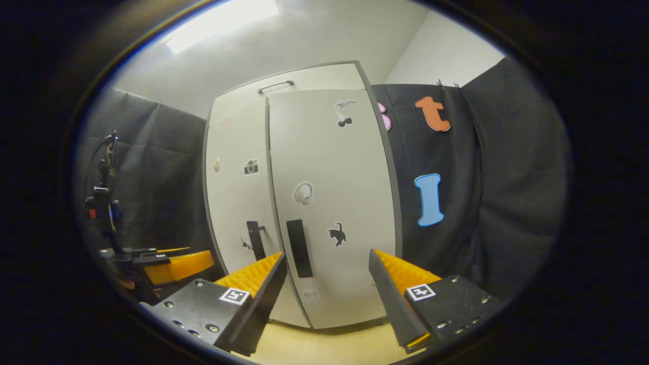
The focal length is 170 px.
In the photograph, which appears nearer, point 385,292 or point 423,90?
point 385,292

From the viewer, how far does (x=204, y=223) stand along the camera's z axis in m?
0.583

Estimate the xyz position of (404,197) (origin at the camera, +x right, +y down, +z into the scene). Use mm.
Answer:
(410, 69, 772)

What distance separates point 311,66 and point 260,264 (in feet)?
1.997

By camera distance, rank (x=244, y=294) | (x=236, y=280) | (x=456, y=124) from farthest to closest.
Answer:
(x=456, y=124)
(x=236, y=280)
(x=244, y=294)

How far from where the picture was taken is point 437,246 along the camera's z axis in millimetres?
693

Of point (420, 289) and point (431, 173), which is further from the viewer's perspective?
point (431, 173)

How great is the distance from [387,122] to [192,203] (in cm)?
111.4

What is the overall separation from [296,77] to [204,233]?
32.39 inches

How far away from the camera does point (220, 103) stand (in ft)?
1.335

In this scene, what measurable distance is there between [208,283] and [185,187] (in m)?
0.760

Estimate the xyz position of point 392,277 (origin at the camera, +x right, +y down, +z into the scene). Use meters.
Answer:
(0.049, 0.075, 0.093)

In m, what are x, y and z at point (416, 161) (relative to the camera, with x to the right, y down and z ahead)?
(0.480, -0.148, 0.751)

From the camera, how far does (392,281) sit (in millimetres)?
86

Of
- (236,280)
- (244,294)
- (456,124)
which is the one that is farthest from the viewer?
(456,124)

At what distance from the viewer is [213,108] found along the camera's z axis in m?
0.405

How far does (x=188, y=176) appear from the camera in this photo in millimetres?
555

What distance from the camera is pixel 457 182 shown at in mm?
666

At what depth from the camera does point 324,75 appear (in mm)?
392

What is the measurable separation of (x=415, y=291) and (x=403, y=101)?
1.040 m

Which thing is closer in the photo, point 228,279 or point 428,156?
point 228,279

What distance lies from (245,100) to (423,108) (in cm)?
91.0

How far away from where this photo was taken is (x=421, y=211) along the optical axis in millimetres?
738
